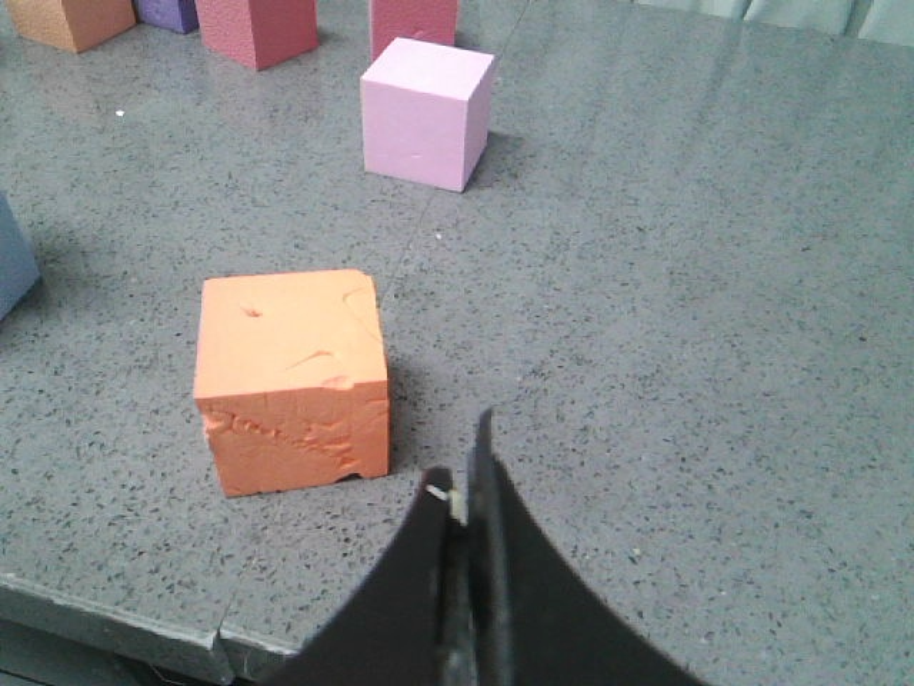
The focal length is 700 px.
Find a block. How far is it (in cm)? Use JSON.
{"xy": [290, 385], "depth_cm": 23.5}
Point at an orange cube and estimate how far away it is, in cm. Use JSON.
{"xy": [67, 25], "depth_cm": 50.4}
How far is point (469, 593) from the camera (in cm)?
9.9
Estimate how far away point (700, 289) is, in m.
0.375
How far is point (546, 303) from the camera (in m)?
0.359
